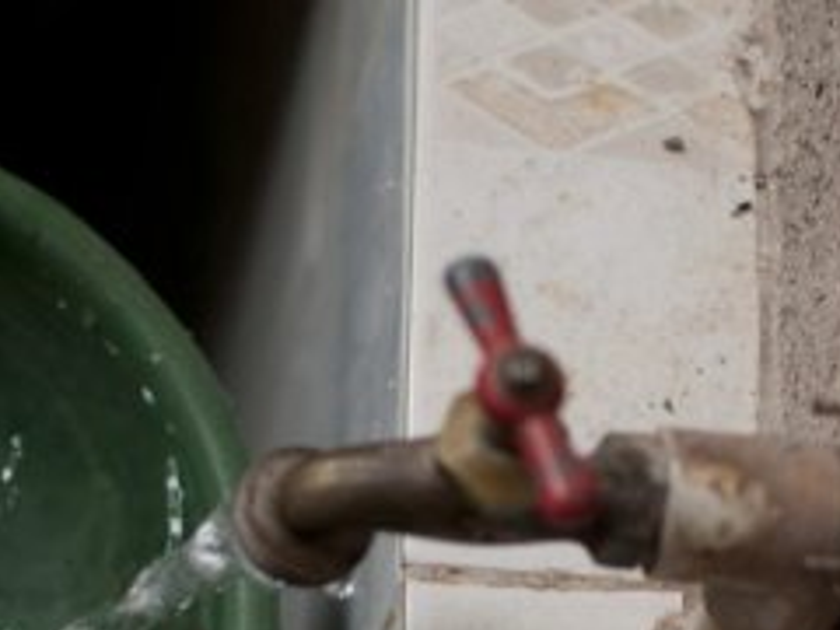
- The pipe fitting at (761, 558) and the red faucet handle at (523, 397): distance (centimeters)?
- 7.0 cm
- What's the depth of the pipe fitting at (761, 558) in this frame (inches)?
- 26.7 in
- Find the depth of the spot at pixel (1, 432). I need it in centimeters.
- 93.7 cm
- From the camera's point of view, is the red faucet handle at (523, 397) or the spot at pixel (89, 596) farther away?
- The spot at pixel (89, 596)
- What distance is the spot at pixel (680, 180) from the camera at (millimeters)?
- 844 mm
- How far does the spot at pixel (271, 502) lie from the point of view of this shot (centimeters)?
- 72.3 cm
